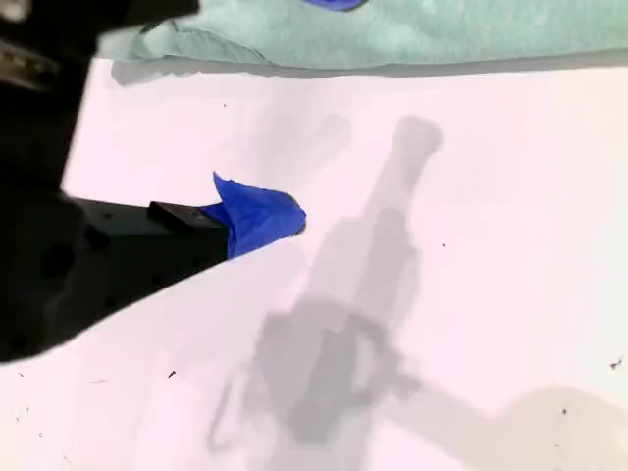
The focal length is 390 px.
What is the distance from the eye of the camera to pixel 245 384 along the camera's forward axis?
151 mm

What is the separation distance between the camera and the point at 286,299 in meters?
0.150

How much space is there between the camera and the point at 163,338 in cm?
18.2

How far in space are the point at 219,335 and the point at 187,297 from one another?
0.028 meters

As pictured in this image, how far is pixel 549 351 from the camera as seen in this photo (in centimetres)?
10.0

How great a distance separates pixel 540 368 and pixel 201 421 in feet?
0.422

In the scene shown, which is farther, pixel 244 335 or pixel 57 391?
pixel 57 391

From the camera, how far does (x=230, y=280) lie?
0.167 m

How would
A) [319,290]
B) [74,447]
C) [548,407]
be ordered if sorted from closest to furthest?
[548,407] → [319,290] → [74,447]

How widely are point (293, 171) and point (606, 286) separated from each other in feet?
0.370

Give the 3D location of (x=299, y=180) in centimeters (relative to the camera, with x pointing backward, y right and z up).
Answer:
(-15.9, -0.7, 2.5)

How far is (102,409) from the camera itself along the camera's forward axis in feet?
0.646

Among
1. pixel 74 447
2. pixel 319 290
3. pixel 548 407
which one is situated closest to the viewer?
pixel 548 407

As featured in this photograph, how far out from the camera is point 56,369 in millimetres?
230

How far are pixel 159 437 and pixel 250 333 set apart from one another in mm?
69

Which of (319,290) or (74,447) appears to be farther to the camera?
(74,447)

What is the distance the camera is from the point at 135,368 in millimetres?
189

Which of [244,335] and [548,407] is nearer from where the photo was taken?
[548,407]

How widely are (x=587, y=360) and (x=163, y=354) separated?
0.164m

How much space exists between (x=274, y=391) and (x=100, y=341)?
0.124m

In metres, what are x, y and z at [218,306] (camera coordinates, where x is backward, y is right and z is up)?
(-0.167, -0.043, -0.028)

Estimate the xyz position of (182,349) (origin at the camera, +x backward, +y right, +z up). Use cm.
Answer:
(-17.3, -6.1, -4.9)

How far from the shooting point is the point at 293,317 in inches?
5.74
